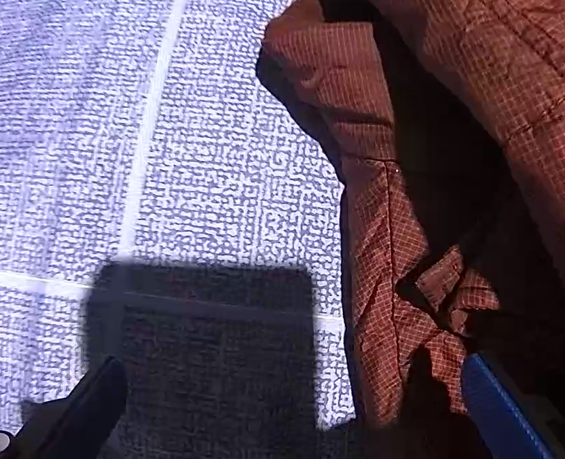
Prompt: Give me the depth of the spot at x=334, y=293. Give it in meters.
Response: The range from the camera to the spot at x=334, y=293 is 0.147 m.

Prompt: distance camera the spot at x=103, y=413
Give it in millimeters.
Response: From where the picture was taken, the spot at x=103, y=413 is about 92 mm away.

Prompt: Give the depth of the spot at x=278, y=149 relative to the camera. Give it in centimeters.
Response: Measured from the camera, the spot at x=278, y=149 is 15.2 cm away.

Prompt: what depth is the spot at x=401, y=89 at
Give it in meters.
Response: In camera coordinates, the spot at x=401, y=89 has a depth of 0.123 m.

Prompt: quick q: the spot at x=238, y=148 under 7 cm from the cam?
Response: No

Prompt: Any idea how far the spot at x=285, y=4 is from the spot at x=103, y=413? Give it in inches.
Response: The Euclidean distance from the spot at x=285, y=4 to the spot at x=103, y=413 measures 6.7 in.

